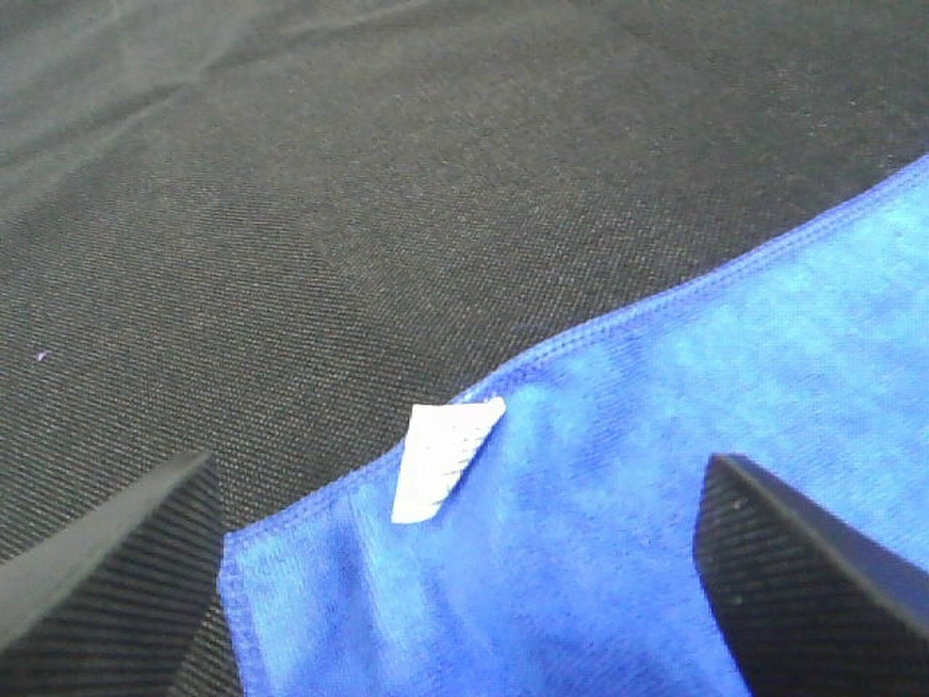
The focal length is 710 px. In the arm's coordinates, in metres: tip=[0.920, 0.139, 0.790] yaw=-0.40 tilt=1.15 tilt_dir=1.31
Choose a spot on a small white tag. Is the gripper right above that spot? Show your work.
Small white tag: at (446, 434)
Spot straight below the gripper: (523, 615)
Offset right in the picture: about -0.015 m
Offset up in the picture: about 0.044 m
Picture right, in the arm's axes = (cos(yaw), sin(yaw)) = (cos(-0.40), sin(-0.40)) = (0.921, -0.389)
Picture up, in the arm's axes = (-sin(yaw), cos(yaw)) = (0.389, 0.921)
Move = offset right * picture right + offset up * picture up = -0.015 * (0.921, -0.389) + 0.044 * (0.389, 0.921) = (0.003, 0.046) m
Goal = tip + move = (0.920, 0.139) + (0.003, 0.046) = (0.923, 0.185) m
Distance to move = sqrt(0.003^2 + 0.046^2) = 0.046 m
Lined up (within 0.02 m)? 0.046 >= 0.02, so no
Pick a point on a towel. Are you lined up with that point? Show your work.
Towel: at (549, 581)
Spot straight below the gripper: (523, 615)
Offset right in the picture: about 0.007 m
Offset up in the picture: about 0.007 m
Picture right, in the arm's axes = (cos(yaw), sin(yaw)) = (cos(-0.40), sin(-0.40)) = (0.921, -0.389)
Picture up, in the arm's axes = (-sin(yaw), cos(yaw)) = (0.389, 0.921)
Move = offset right * picture right + offset up * picture up = 0.007 * (0.921, -0.389) + 0.007 * (0.389, 0.921) = (0.009, 0.004) m
Goal = tip + move = (0.920, 0.139) + (0.009, 0.004) = (0.929, 0.143) m
Distance to move = sqrt(0.009^2 + 0.004^2) = 0.010 m
Lined up (within 0.02 m)? 0.010 < 0.02, so yes
